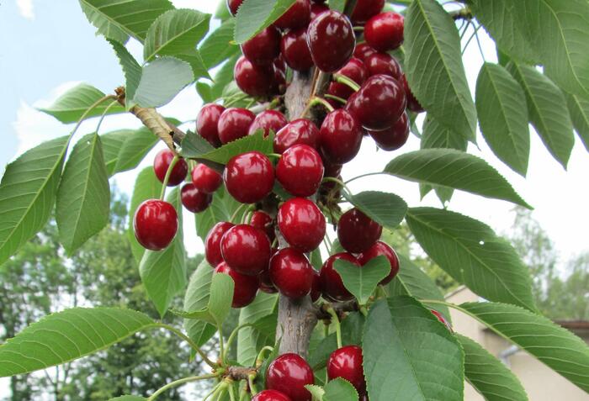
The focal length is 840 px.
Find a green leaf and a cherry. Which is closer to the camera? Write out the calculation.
Green leaf: pixel (453, 172), depth ≈ 39.9 cm
Cherry: pixel (331, 40), depth ≈ 35.7 cm
Depths: 35.7 < 39.9
Closer to the camera: cherry
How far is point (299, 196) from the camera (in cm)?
35.0
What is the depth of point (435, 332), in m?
0.33
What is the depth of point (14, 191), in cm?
39.6
